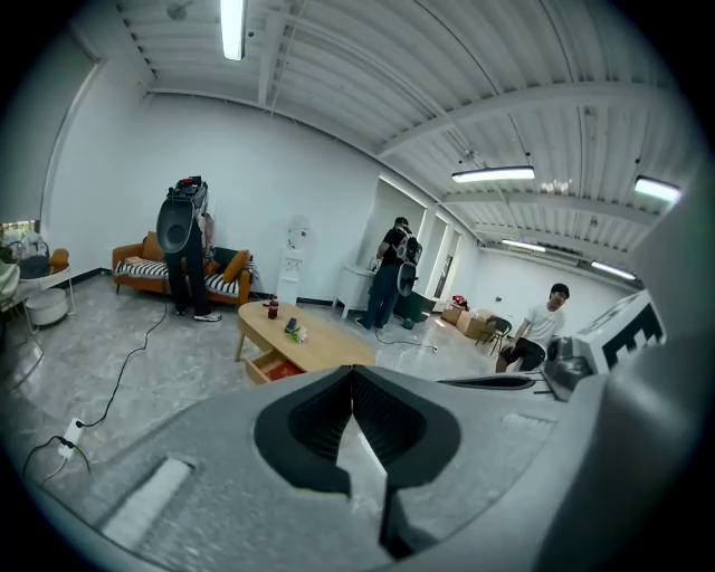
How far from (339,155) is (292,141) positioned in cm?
76.7

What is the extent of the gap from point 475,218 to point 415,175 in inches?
97.31

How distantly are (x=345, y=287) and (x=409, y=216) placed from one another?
2.226 m

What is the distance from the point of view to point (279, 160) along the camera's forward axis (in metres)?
1.979

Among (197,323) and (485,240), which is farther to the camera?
(485,240)

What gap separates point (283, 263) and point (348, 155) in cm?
204.4

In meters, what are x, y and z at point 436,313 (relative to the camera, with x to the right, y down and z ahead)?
(2.562, 0.879, 4.862)

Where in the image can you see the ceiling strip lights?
[234, 29]

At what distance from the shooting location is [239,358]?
3.699 feet

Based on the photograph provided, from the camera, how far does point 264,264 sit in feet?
7.611

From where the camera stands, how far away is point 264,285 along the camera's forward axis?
7.866 ft

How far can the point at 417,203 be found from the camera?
11.584 ft

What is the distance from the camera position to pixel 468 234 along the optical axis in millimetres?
4621

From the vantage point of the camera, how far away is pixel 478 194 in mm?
2683

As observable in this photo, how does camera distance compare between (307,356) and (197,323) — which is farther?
(197,323)

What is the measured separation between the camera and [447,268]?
192.69 inches

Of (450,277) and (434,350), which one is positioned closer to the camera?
(434,350)

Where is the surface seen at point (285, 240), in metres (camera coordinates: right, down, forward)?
(-1.002, -0.656, 2.369)
